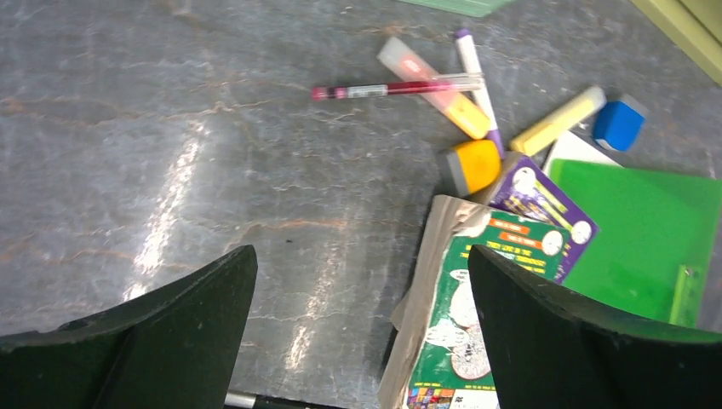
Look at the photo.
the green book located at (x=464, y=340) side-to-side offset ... right: 0.086 meters
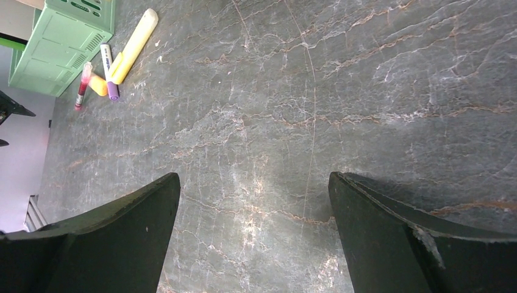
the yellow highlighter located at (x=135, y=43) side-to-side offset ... left: 0.156 meters
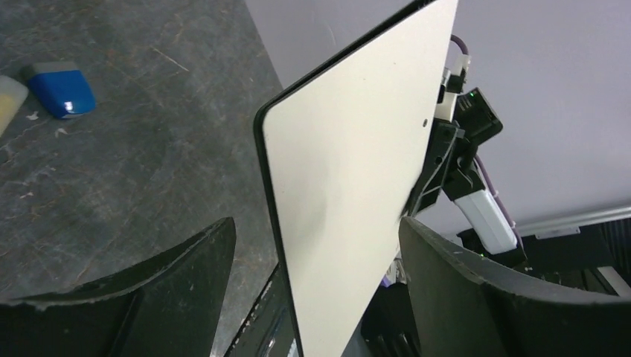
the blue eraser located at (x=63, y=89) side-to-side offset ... left: 0.248 meters
